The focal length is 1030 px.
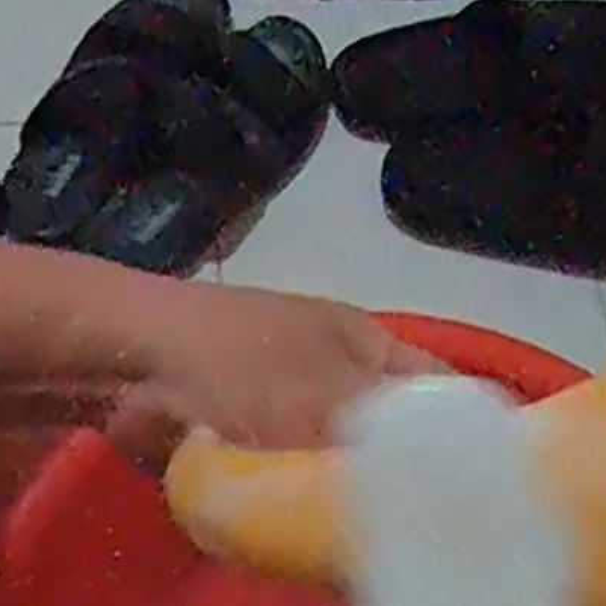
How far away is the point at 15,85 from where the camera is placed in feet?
3.510

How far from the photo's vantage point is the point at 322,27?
91.5cm

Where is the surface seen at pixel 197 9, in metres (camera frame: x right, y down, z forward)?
(-0.092, -0.255, 0.887)

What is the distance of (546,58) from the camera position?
89.5 cm

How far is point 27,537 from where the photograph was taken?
0.321 m

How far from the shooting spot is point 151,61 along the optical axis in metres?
0.877

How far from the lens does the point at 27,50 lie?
1053mm

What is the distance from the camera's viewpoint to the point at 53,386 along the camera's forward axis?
314mm

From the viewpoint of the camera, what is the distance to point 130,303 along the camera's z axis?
1.020 ft

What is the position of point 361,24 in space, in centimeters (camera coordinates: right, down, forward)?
(5.2, -24.7, 91.1)

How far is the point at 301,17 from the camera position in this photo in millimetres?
921
